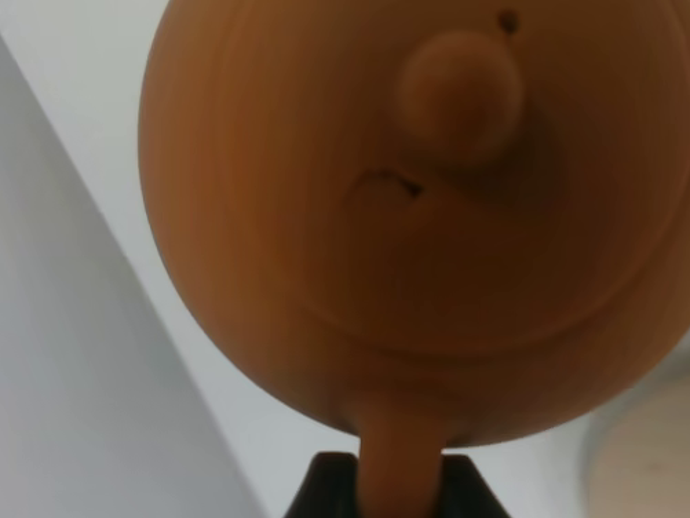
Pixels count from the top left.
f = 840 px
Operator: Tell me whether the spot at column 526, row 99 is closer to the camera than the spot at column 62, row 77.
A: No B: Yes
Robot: B
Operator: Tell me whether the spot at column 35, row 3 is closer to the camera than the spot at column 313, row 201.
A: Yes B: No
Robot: B
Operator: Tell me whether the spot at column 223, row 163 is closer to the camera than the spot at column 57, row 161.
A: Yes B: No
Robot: A
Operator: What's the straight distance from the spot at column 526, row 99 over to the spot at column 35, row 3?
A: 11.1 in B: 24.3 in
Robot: A
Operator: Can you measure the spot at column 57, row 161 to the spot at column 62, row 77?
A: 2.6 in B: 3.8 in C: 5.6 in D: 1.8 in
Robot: D
